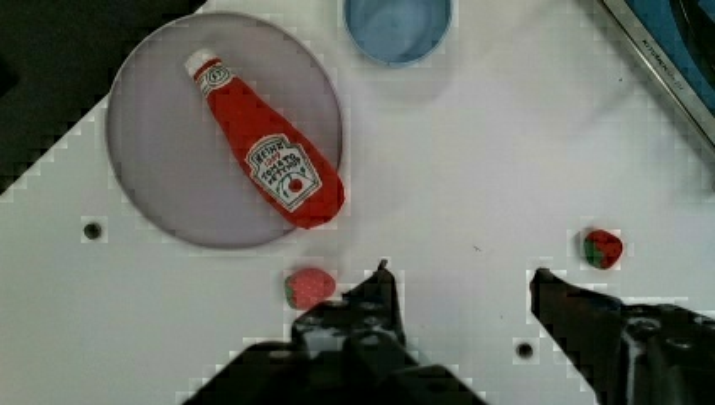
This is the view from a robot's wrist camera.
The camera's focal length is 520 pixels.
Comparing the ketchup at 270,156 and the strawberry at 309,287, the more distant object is the strawberry.
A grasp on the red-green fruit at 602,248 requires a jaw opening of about 0.038 m.
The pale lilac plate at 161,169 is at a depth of 0.538 m.
